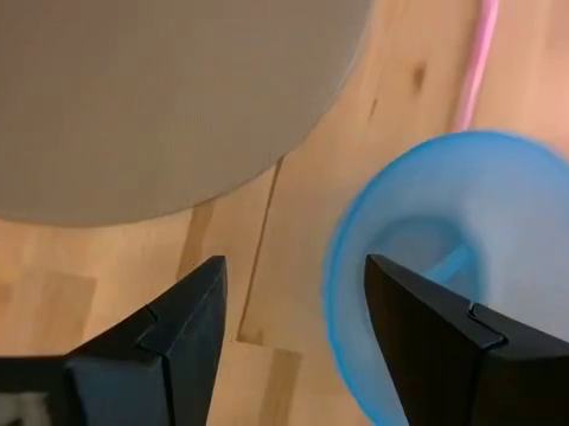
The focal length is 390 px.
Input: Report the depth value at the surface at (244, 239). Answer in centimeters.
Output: 23.8 centimeters.
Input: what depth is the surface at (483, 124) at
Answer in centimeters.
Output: 27.7 centimeters.
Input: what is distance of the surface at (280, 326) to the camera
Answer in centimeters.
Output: 24.0 centimeters.
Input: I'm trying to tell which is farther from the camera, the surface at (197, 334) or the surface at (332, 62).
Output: The surface at (332, 62).
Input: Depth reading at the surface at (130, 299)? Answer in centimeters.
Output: 22.2 centimeters.
